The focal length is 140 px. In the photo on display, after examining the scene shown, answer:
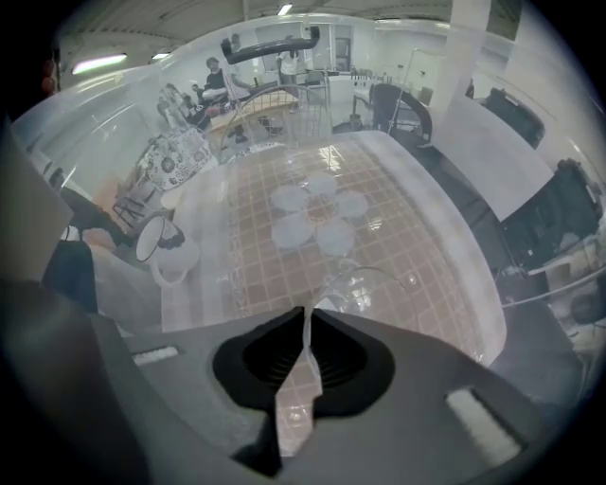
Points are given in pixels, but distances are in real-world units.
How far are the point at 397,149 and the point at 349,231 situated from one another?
30.3cm

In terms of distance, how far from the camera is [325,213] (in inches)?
9.67

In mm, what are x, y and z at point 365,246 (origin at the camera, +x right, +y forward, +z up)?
(92, 213, -13)

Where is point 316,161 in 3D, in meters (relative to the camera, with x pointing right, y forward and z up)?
(0.023, 0.309, 0.179)

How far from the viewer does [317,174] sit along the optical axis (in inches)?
11.40

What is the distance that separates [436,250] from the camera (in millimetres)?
194

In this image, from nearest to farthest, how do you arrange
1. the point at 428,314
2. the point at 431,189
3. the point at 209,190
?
the point at 428,314
the point at 431,189
the point at 209,190

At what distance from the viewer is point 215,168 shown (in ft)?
1.143

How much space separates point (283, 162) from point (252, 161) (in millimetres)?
91

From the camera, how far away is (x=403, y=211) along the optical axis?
0.232 m

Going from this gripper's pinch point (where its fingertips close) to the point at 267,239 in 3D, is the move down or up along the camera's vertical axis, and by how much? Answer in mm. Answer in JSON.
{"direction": "up", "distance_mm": 52}

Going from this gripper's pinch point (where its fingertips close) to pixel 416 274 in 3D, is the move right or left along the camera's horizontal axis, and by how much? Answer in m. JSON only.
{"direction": "right", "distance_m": 0.174}

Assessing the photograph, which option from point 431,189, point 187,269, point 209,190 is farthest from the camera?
point 209,190

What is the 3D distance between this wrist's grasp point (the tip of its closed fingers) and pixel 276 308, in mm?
100

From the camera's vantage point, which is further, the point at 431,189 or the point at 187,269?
the point at 431,189

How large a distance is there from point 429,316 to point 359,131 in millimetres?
483

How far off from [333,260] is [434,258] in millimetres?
172

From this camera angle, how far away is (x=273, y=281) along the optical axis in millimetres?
204

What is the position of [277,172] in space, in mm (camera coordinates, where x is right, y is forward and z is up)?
(-66, 305, 149)

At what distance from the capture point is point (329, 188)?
269mm

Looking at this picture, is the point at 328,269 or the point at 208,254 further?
the point at 208,254

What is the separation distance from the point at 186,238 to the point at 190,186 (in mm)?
234

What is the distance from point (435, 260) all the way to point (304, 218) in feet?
0.769

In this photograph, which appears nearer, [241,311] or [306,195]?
[241,311]

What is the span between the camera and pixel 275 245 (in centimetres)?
22.9

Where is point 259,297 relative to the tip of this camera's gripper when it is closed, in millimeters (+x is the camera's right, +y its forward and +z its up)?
(-62, 89, -35)

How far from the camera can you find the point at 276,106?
10.21 inches
